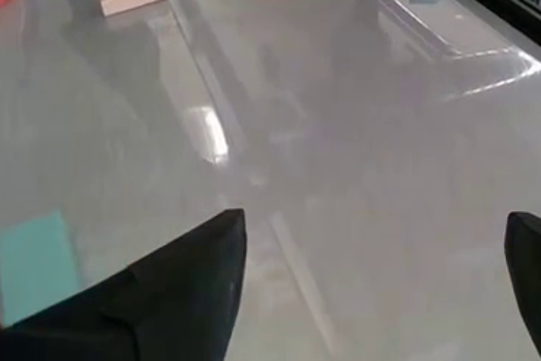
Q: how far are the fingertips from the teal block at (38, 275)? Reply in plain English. The separation between the fingertips and the teal block at (38, 275) measures 180 mm.
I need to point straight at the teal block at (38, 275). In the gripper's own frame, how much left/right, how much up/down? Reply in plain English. To line the gripper up with the teal block at (38, 275) in its own frame, it should move 142 mm to the left and 71 mm down.
